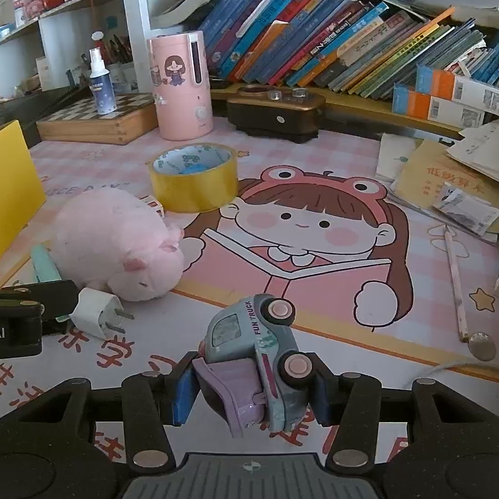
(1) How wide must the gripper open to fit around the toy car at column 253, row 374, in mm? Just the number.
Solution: 38
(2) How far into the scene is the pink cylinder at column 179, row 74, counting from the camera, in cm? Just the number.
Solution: 39.7
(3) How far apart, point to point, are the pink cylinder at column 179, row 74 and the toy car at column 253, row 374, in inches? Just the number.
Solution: 17.0
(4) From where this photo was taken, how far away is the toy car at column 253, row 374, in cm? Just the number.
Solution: 11.8
